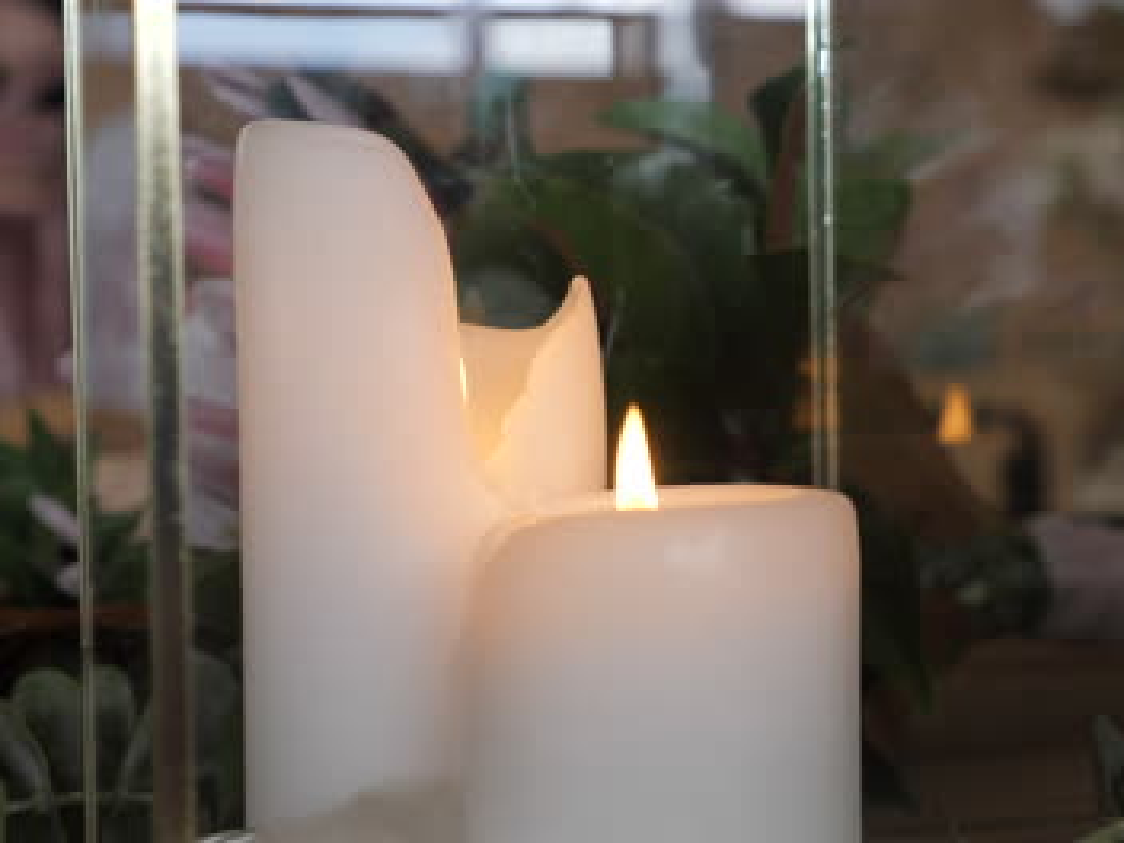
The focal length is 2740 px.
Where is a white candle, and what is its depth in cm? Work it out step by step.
Pixel: (372, 461)
Opposite edges: (359, 793), (384, 142)
Apparent size = √((384 - 359)² + (793 - 142)²) = 651 px
True size ≈ 12.5 cm
Distance from the camera = focal length · true size / apparent size = 2740 · 12.5 / 651 = 52.6 cm
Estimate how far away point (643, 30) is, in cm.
64.7
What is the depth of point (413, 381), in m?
0.526
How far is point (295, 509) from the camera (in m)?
0.525
